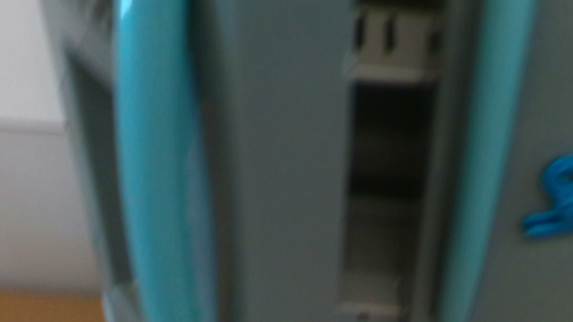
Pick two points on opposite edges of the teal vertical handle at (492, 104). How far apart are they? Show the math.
Physical size ≈ 1.9 cm
Edges: (472, 102), (515, 108)
Size in the image = √((515 − 472)² + (108 − 102)²) = 43 px
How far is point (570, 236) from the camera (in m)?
0.360
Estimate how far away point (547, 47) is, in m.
0.305
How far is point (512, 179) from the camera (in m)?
0.341
